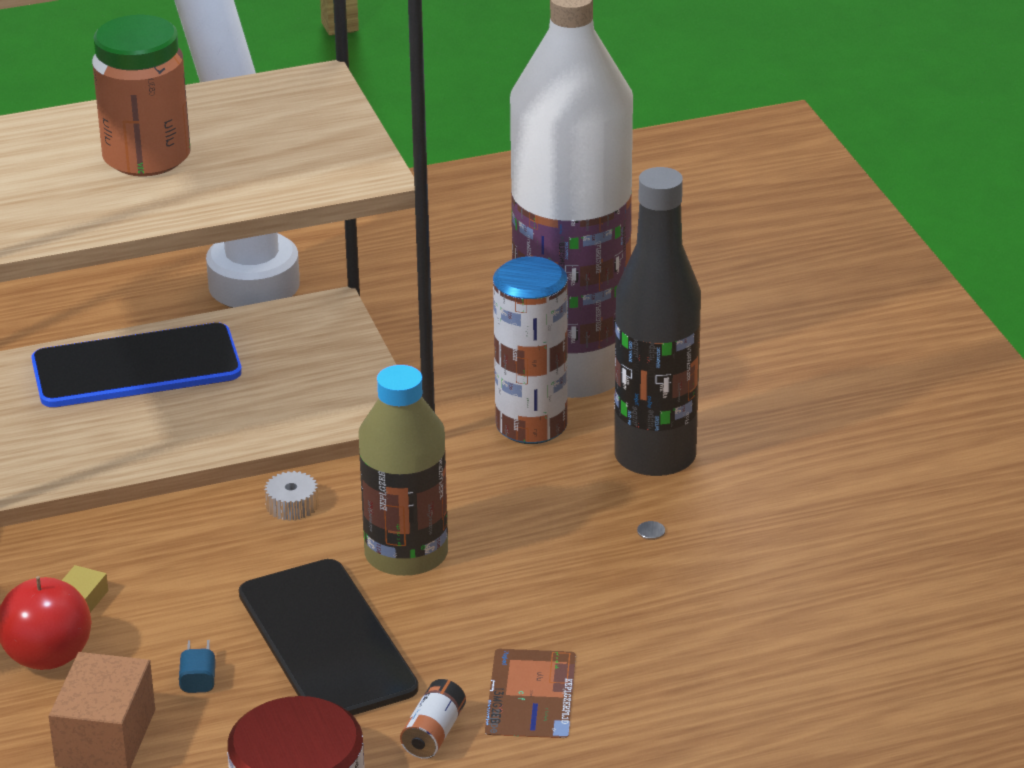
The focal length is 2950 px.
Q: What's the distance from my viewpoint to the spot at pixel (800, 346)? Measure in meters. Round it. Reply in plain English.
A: In this image, the depth of the spot at pixel (800, 346) is roughly 2.3 metres.
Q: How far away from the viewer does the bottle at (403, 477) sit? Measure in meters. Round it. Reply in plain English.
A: As far as I can tell, the bottle at (403, 477) is 2.0 metres from the camera.
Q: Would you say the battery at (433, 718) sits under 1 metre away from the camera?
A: No.
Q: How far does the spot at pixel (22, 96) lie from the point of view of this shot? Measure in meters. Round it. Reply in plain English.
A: From the viewpoint of this photo, the spot at pixel (22, 96) is 4.3 metres away.
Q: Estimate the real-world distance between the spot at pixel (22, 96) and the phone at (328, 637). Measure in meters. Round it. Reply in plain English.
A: The estimated distance from the phone at (328, 637) to the spot at pixel (22, 96) is 2.5 metres.
